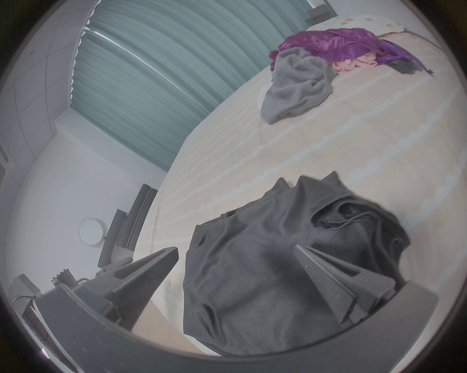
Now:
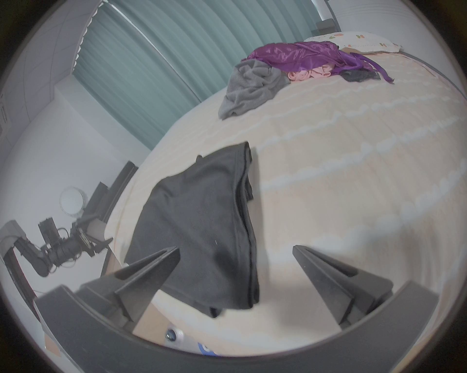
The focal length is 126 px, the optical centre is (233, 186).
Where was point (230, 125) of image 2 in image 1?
[295, 129]
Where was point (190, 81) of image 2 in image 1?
[195, 93]
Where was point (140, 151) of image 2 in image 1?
[155, 174]
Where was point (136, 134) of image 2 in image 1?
[147, 156]
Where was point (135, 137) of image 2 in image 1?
[146, 160]
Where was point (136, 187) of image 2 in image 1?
[162, 217]
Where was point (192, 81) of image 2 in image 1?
[197, 93]
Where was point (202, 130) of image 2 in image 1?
[240, 140]
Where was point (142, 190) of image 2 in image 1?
[173, 223]
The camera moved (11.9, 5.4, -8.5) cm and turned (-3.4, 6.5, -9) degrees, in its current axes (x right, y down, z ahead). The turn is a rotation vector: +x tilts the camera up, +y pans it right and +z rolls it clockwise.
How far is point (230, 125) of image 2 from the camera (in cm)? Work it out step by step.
In image 1: (295, 129)
Lens distortion: too large to triangulate
Estimated depth ≈ 30.9 cm
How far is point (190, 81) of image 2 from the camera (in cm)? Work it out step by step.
In image 1: (195, 93)
Lens distortion: too large to triangulate
Estimated depth ≈ 120.4 cm
